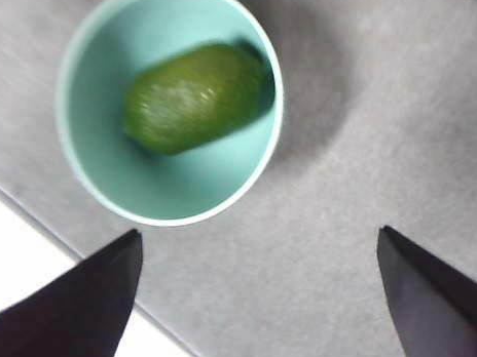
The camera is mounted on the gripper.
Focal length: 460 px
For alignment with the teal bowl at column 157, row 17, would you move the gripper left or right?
Left.

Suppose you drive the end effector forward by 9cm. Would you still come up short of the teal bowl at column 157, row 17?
Yep.

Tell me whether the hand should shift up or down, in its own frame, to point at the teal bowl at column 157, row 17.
Up.

